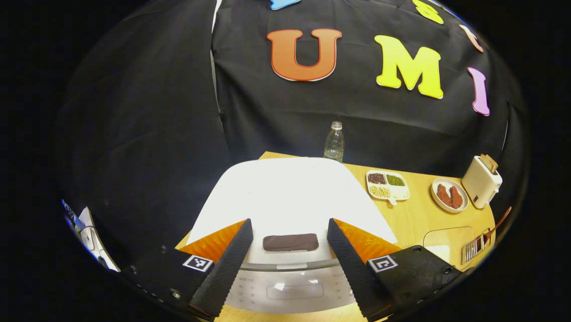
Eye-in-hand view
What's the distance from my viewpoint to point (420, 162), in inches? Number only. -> 23.3
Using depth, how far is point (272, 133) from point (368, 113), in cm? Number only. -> 42.8
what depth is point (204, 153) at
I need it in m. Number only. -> 0.709
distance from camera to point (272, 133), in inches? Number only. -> 28.0
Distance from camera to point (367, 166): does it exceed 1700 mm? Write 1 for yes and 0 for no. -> 0
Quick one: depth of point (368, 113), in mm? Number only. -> 566
